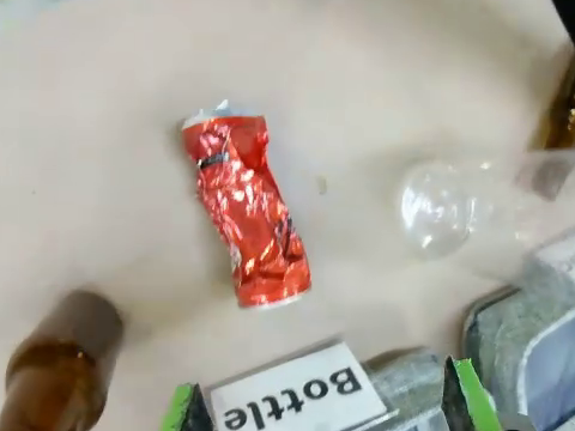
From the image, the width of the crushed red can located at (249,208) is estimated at 4.7 centimeters.
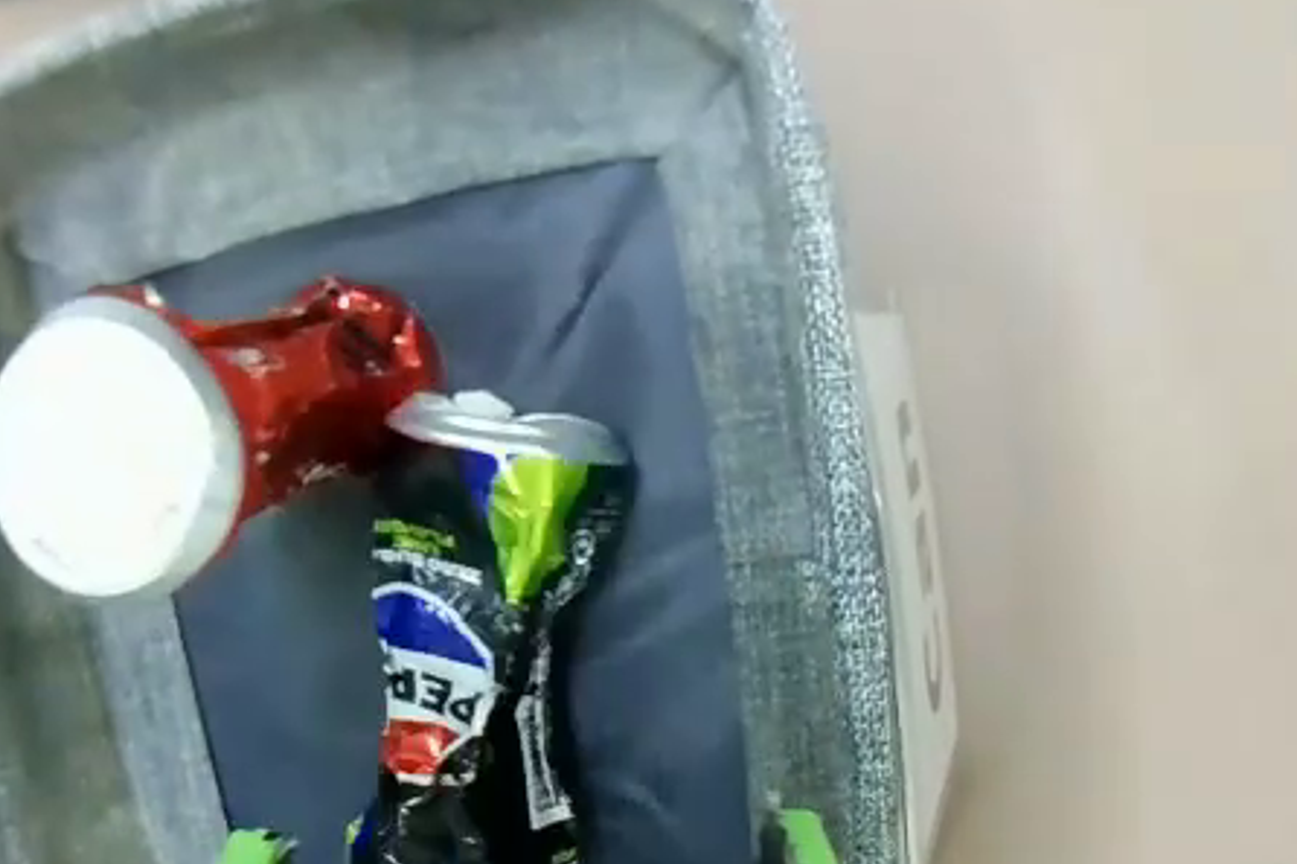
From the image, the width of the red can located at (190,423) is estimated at 4.4 centimeters.
